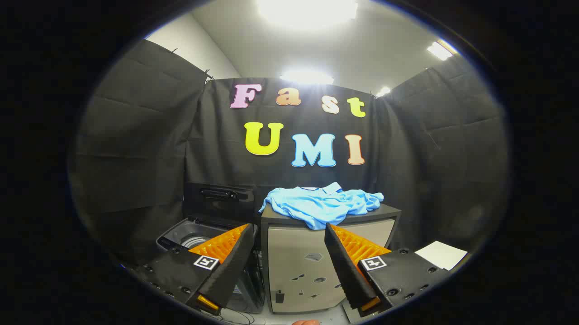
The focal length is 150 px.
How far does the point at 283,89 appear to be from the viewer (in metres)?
1.21

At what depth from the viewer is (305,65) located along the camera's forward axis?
2.12 m

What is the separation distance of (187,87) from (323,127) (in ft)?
4.29

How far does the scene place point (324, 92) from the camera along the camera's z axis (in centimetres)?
125.5

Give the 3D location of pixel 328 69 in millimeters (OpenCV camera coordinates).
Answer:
(656, -2187, 2162)

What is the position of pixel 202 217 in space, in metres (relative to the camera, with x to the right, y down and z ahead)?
(-0.458, 0.283, 0.601)

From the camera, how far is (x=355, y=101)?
1297mm

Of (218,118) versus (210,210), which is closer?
(210,210)

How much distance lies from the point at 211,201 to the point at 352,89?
172.9cm

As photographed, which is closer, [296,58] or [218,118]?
[218,118]

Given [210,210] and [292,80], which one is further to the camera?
[292,80]

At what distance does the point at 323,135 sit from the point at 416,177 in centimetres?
86.7

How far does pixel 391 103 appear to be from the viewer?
1.09 meters

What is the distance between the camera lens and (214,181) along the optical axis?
3.480 ft

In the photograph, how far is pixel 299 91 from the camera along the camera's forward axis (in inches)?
48.27

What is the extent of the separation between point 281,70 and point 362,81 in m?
1.69

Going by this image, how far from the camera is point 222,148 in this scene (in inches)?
43.73

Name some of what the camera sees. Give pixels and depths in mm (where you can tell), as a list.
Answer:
- white sheet [441,253]
- light blue shirt [323,204]: 373 mm
- washing machine [190,237]: 530 mm
- grey cabinet [312,261]: 299 mm
